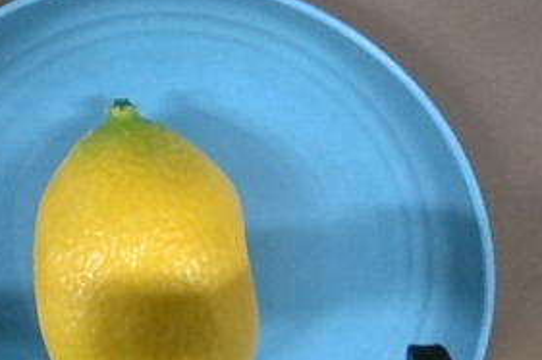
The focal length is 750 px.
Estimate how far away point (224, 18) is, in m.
0.219
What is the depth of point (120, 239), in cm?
18.5
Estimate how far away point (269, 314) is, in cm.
24.4
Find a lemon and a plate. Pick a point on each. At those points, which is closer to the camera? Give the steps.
Lemon: pixel (145, 285), depth: about 18.3 cm
Plate: pixel (369, 235), depth: about 23.6 cm
Comparison: 18.3 < 23.6
Closer: lemon
